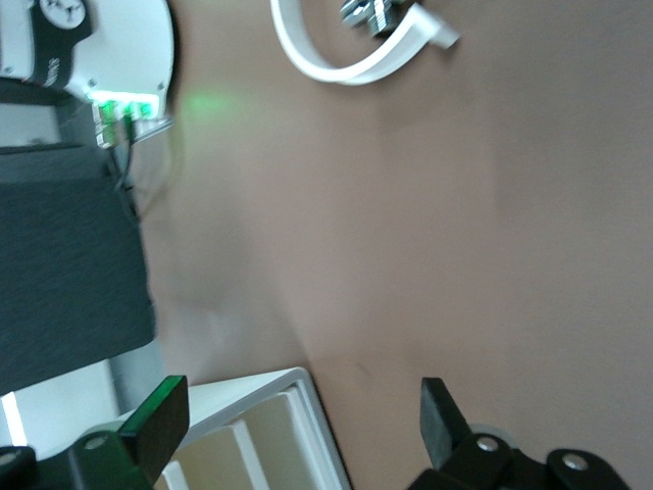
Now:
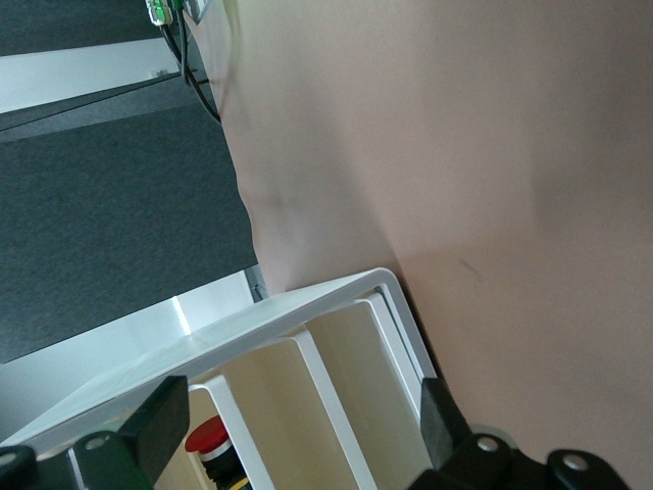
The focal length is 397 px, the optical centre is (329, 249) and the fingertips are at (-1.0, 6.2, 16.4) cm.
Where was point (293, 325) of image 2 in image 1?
[234, 415]
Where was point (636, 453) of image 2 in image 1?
out of view
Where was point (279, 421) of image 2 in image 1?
out of view
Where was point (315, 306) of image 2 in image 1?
[254, 397]
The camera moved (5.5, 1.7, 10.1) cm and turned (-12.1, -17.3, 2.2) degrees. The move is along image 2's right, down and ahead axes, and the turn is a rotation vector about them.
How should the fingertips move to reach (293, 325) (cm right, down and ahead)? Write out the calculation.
Same point in image 1: (234, 415)
Lens distortion: small
Corrected for the turn = (234, 415) rotated by (12.1, 17.3, -2.2) degrees = (362, 321)
Parallax in x = 362 − 293 = 69 px
Pixels from centre = 362 − 329 = 33 px
Depth = (focal length × move right − pixels from centre × move ahead) ÷ parallax = (397 × 5.5 − 33 × 10.1) ÷ 69 = (2183.5 − 333.3) ÷ 69 = 1850.2 ÷ 69 = 26.8 cm
Right of the camera = (x − centre x) × depth ÷ focal length = (293 − 329) × 26.8 ÷ 397 = -2.4 cm
Down from the camera = (y − centre y) × depth ÷ focal length = (325 − 249) × 26.8 ÷ 397 = 5.1 cm
Offset = (right, down, depth) − fingertips = (-2.4, 5.1, 26.8) − (-1.0, 6.2, 16.4) = (-1.4, -1.1, 10.4) cm
Between the fingers? no
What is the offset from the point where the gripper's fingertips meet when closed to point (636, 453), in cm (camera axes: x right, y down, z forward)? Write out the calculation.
Same point in image 1: out of view, so can't triangulate
Depth by eye ≈ 19.0 cm
Right of the camera ≈ 14.8 cm
Down from the camera ≈ 9.9 cm
Offset = (right, down, depth) − fingertips = (14.8, 9.9, 19.0) − (-1.0, 6.2, 16.4) = (15.8, 3.7, 2.6) cm
Between the fingers? no
